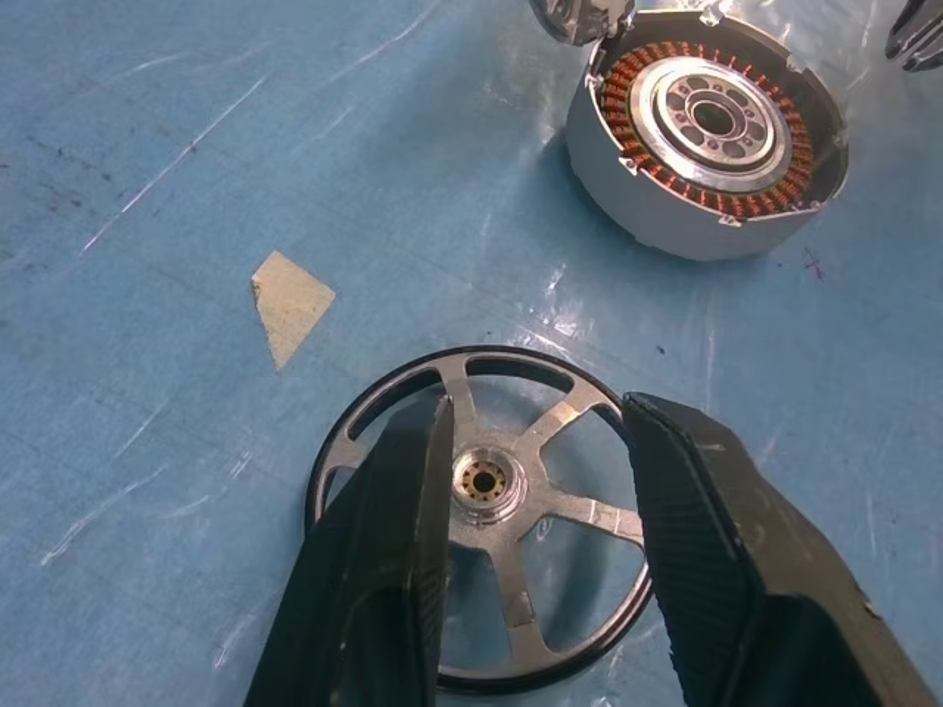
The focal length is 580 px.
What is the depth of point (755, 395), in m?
0.185
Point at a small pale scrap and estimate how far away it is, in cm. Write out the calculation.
Location: (291, 302)
Edge pixels: (254, 290), (309, 332)
Span in the image = sqrt((309 - 254)^2 + (332 - 290)^2) = 69 px
Physical span: about 2.1 cm
Distance = focal length * physical span / span in the image = 580 * 2.1 / 69 = 17.7 cm
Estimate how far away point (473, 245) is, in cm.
18.9
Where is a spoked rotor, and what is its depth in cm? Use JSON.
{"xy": [486, 530], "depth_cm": 12.5}
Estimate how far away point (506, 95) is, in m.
0.218
